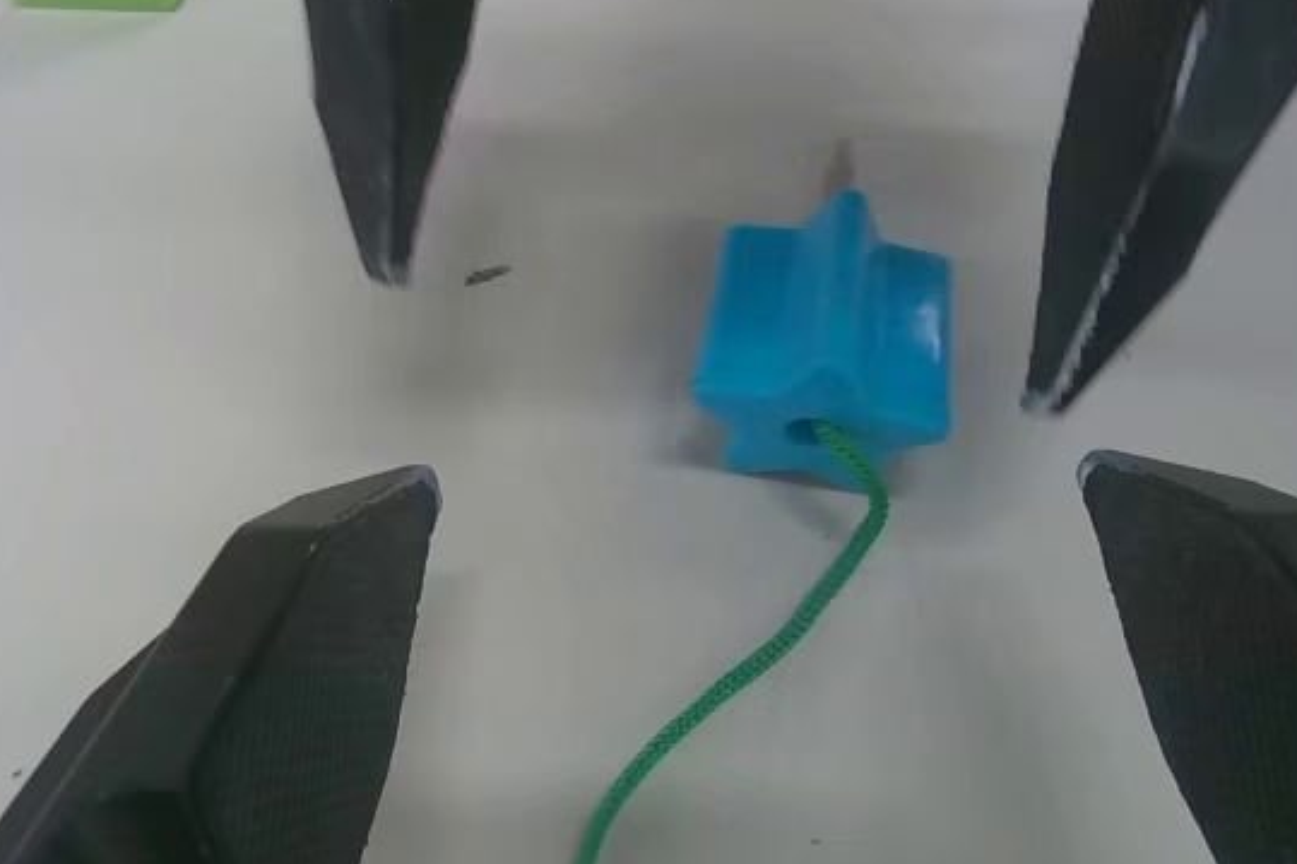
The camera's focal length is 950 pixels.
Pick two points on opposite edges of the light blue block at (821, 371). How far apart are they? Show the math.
True size: about 3.6 cm
Opposite edges: (821, 210), (821, 477)
Size in pixels = 477 - 210 = 267 px
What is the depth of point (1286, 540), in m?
0.072
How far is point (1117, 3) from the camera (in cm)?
10.1
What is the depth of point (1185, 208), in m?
0.088
